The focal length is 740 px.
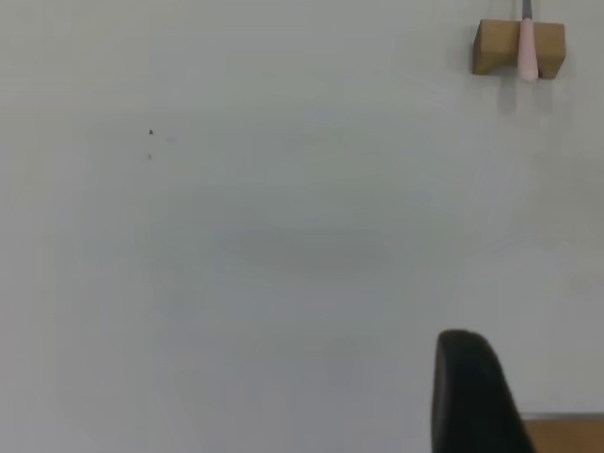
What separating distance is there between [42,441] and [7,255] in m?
0.132

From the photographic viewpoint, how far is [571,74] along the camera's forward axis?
0.572m

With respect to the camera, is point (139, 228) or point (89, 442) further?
point (139, 228)

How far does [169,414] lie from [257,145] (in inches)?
7.93

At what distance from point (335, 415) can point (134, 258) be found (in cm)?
17.4

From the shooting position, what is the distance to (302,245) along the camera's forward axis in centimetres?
52.0

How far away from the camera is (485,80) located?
1.875 feet

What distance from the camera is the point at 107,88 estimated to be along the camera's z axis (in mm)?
577

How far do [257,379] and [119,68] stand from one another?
26.9 cm

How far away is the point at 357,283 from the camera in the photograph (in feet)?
1.665

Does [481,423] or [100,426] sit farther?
[100,426]

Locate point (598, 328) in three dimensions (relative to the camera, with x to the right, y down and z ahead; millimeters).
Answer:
(194, 67, 491)

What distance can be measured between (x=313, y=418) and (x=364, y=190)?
0.539ft

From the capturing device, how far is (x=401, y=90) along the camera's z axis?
1.869 feet

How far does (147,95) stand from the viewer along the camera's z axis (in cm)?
57.4

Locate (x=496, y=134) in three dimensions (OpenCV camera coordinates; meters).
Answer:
(0.144, -0.068, 0.552)

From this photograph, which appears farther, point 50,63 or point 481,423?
point 50,63

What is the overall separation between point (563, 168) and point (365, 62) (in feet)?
0.554

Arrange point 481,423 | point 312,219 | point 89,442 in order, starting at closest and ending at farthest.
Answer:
point 481,423, point 89,442, point 312,219

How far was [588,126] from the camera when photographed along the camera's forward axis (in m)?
0.553

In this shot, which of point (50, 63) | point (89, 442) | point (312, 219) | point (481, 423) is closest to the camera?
point (481, 423)

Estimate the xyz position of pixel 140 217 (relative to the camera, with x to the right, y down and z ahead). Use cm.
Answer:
(-11.4, -0.7, 53.2)

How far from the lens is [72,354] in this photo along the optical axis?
19.40 inches
